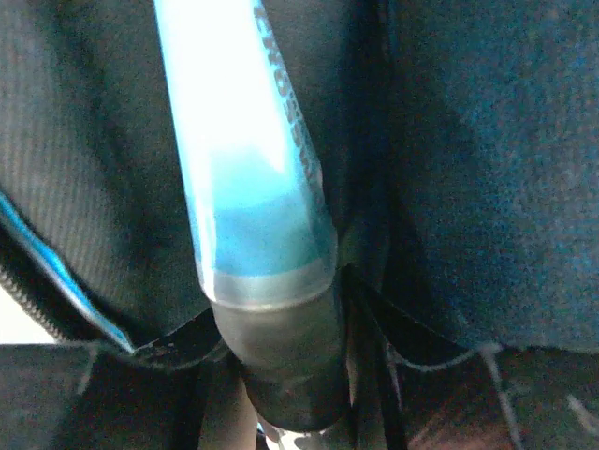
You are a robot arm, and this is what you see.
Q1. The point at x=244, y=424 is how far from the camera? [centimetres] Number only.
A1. 9.0

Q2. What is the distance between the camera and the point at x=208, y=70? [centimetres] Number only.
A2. 7.2

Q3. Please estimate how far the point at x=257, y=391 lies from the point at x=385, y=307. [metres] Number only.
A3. 0.037

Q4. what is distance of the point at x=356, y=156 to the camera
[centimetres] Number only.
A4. 13.7

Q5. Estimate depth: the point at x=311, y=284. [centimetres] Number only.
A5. 8.6

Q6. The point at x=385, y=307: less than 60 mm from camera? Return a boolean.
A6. false

